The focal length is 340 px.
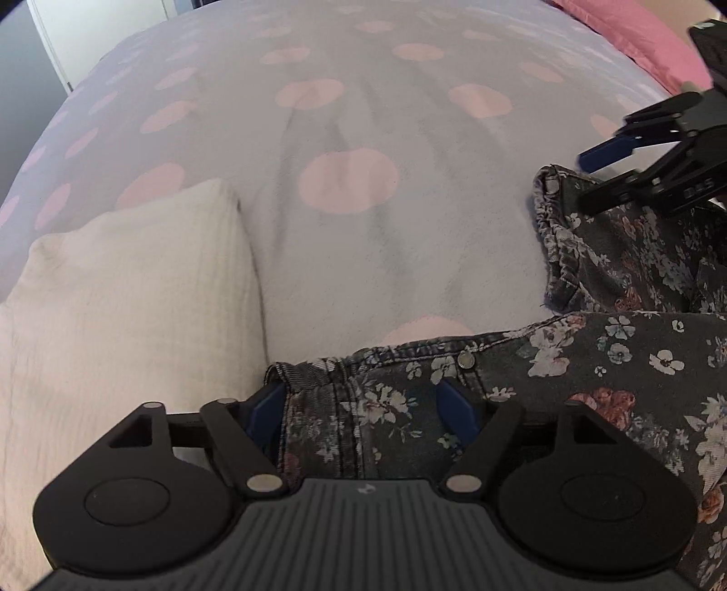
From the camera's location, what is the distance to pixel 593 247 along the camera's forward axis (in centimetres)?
17.4

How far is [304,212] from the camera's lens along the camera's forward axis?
19.7 centimetres

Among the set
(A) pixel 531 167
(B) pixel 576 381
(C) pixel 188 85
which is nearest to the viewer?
(B) pixel 576 381

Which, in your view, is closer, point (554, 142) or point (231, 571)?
point (231, 571)

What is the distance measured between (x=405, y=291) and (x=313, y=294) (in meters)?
0.047

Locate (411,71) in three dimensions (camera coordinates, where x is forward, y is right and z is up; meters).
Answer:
(0.273, 0.044, 0.227)

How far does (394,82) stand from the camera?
0.864 ft

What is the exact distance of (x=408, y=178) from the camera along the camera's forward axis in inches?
8.06

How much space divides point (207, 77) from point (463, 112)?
0.302m

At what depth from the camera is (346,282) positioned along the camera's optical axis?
17.6 cm

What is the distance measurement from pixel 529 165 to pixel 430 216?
0.316 feet

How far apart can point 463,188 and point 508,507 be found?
0.624 ft

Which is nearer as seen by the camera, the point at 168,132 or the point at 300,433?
the point at 300,433

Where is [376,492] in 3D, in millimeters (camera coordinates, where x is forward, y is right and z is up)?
(57, 2, -35)

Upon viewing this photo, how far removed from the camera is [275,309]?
17.1 centimetres

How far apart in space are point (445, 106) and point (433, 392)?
231 mm

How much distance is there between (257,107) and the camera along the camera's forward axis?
0.844 ft

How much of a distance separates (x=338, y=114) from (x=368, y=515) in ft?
0.883

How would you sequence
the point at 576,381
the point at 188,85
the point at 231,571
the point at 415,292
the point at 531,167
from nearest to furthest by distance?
the point at 231,571 → the point at 576,381 → the point at 415,292 → the point at 531,167 → the point at 188,85

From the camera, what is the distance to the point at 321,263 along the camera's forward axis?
7.13 inches

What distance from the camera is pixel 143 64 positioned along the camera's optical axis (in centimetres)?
39.5

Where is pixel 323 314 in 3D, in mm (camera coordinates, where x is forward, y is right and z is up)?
(168, -21, -5)
